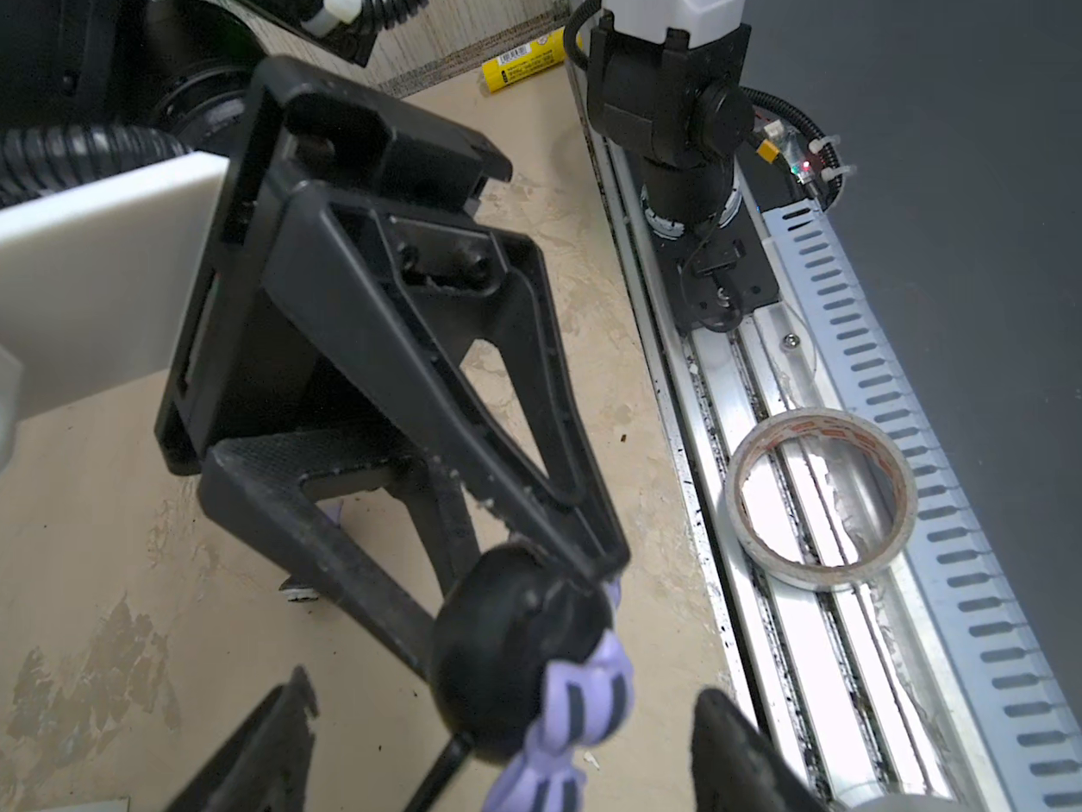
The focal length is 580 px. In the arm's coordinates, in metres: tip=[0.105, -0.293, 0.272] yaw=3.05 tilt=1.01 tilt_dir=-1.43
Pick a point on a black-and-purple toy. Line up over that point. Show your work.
Black-and-purple toy: at (513, 651)
Where the gripper would land: (495, 723)
Offset right in the image ≈ 0.005 m
Offset up in the image ≈ 0.010 m
Image right, in the arm's axes = (cos(yaw), sin(yaw)) = (cos(3.05), sin(3.05)) = (-0.996, 0.091)
Image up, in the arm's axes = (-sin(yaw), cos(yaw)) = (-0.091, -0.996)
Move = offset right × image right + offset up × image up = 0.005 × (-0.996, 0.091) + 0.010 × (-0.091, -0.996) = (-0.006, -0.010) m
Target = tip + move = (0.105, -0.293) + (-0.006, -0.010) = (0.099, -0.303) m
Distance to move = √((-0.006)² + (-0.010)²) = 0.012 m
Lined up before moving (within 0.02 m)? 0.012 < 0.02, so yes
